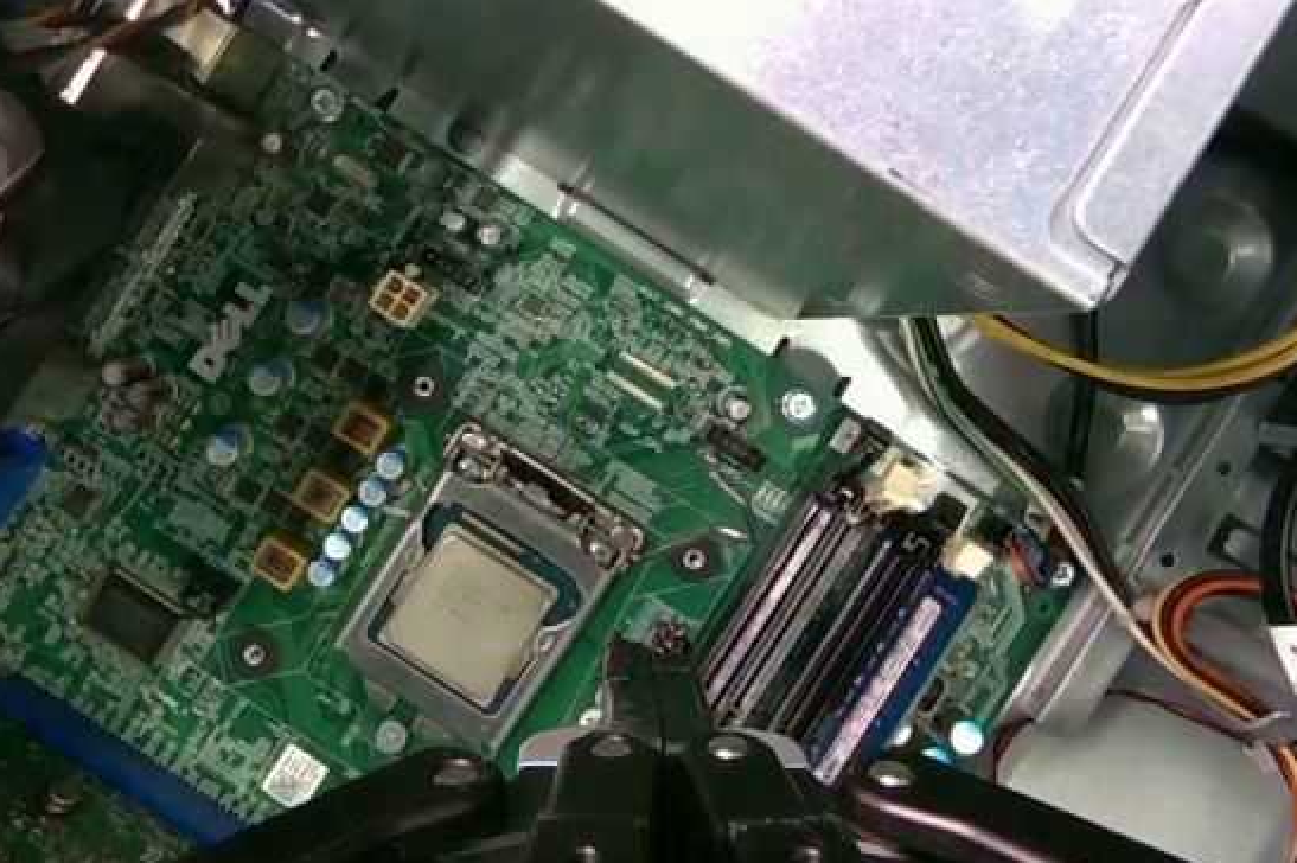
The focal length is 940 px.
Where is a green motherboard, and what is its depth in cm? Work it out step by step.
Pixel: (349, 378)
Opposite edges: (209, 797), (565, 228)
Size in pixels = sqrt((565 - 209)**2 + (797 - 228)**2) = 671 px
True size ~ 15.9 cm
Depth = focal length * true size / size in pixels = 940 * 15.9 / 671 = 22.3 cm
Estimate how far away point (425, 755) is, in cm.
10.4
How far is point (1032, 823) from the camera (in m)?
0.10
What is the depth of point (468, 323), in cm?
22.2
